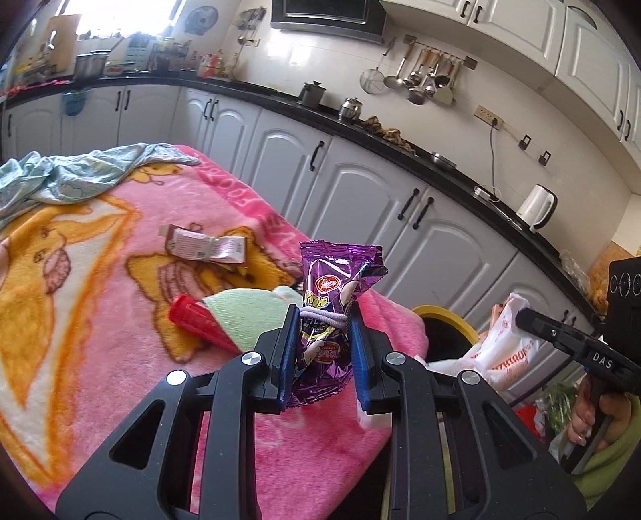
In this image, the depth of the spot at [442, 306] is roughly 85 cm.
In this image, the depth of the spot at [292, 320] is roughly 10 cm.
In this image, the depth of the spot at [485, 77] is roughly 84 cm.
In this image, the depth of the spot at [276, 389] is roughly 7 cm.
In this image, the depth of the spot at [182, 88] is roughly 117 cm.
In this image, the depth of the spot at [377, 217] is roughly 88 cm.
